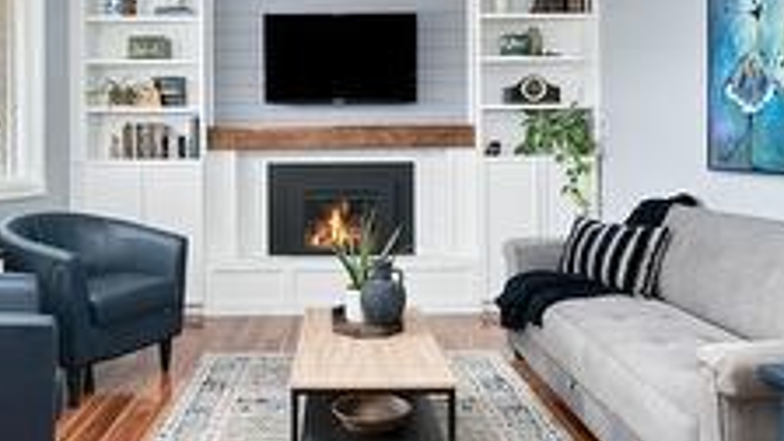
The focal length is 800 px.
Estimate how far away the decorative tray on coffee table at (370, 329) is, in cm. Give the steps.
Edges: (330, 317), (403, 331)
True size ≈ 29.3 cm
Apparent size = √((403 - 330)² + (331 - 317)²) = 74 px
Distance from the camera = focal length × true size / apparent size = 800 × 29.3 / 74 = 316.8 cm
